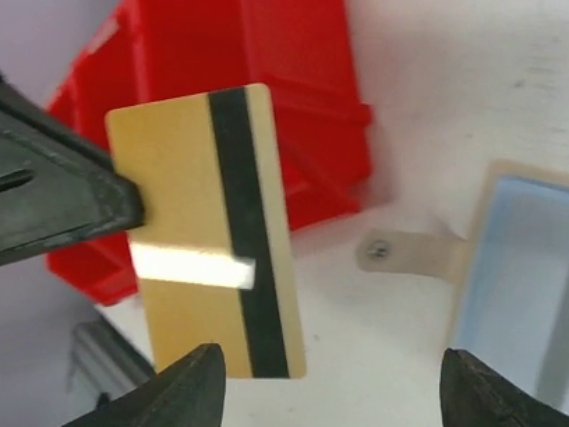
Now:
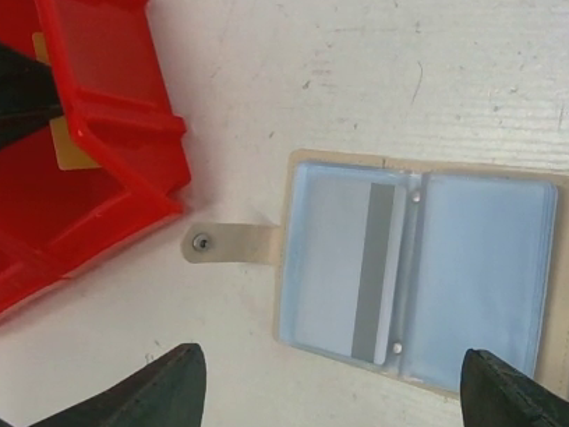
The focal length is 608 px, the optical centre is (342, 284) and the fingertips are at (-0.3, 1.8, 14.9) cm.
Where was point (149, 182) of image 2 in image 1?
[326, 173]
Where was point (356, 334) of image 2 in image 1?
[542, 378]
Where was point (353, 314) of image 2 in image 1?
[540, 356]
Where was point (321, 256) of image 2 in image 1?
[510, 284]
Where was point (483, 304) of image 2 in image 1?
out of view
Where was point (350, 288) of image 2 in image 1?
[541, 328]
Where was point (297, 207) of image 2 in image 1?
[489, 224]
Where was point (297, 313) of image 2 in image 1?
[473, 339]
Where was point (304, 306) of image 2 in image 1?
[482, 334]
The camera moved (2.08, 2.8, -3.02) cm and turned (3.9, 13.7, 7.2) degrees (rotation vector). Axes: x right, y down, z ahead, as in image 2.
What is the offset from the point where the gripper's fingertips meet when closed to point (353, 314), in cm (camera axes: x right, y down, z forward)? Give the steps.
In image 1: (540, 356)
Lens distortion: small
With the camera's turn undone = (540, 356) rotated by (-3.9, -13.7, -7.2) degrees = (399, 378)
Shift in y = 378 - 314 = 64 px
Pixels from centre = 378 - 284 = 94 px
Depth = (focal length * move down - pixels from centre * move ahead) / shift = (608 * 2.8 - 94 * (-3.02)) / 64 = (1702.4 - (-283.88)) / 64 = 1986.28 / 64 = 31.0 cm
Right of the camera = (x - centre x) * depth / focal length = (353 - 342) * 31.0 / 608 = 0.6 cm
Down from the camera = (y - centre y) * depth / focal length = (314 - 284) * 31.0 / 608 = 1.5 cm
Offset = (right, down, depth) - fingertips = (0.6, 1.5, 31.0) - (-0.3, 1.8, 14.9) = (0.9, -0.3, 16.1) cm
If I closed now, would that point be between the fingertips? no
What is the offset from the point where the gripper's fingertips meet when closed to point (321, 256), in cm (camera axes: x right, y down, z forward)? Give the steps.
In image 1: (510, 284)
Lens distortion: small
With the camera's turn undone = (510, 284) rotated by (-3.9, -13.7, -7.2) degrees = (362, 313)
Shift in y = 313 - 256 = 57 px
Pixels from centre = 313 - 284 = 29 px
Depth = (focal length * move down - pixels from centre * move ahead) / shift = (608 * 2.8 - 29 * (-3.02)) / 57 = (1702.4 - (-87.58)) / 57 = 1789.98 / 57 = 31.4 cm
Right of the camera = (x - centre x) * depth / focal length = (321 - 342) * 31.4 / 608 = -1.1 cm
Down from the camera = (y - centre y) * depth / focal length = (256 - 284) * 31.4 / 608 = -1.4 cm
Offset = (right, down, depth) - fingertips = (-1.1, -1.4, 31.4) - (-0.3, 1.8, 14.9) = (-0.8, -3.2, 16.5) cm
If I closed now, would that point be between the fingertips? no
